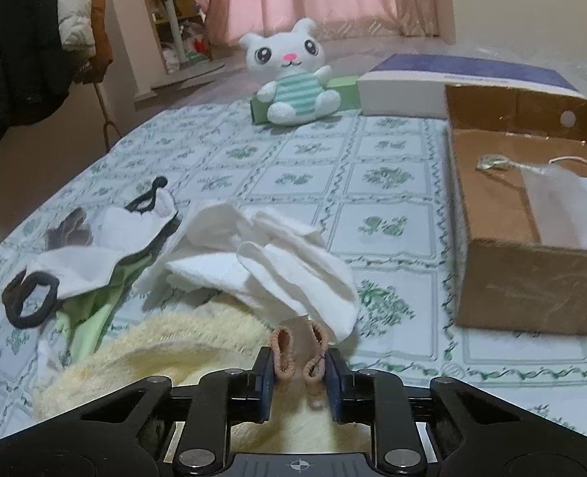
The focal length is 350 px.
Compare the depth of the crumpled white cloth @ (272,258) and the fluffy yellow towel @ (169,347); which is closer to the camera? Answer in JSON.
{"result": "fluffy yellow towel"}
In the actual world, the crumpled white cloth @ (272,258) is how far from the fluffy yellow towel @ (169,347), in centimetres? Answer in JSON.
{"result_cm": 7.7}
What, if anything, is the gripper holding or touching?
The gripper's fingertips appear to be touching or pinching the cloth in front of it, though it isn't clear whether they have a firm hold.
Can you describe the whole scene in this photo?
A table covered with a pale blue floral cloth holds a pale yellow fabric, crumpled white cloths and an open brown box on the right. A white animal-shaped figure with a striped body sits toward the back, with pinkish curtains behind it. A black gripper reaches in from the bottom edge.
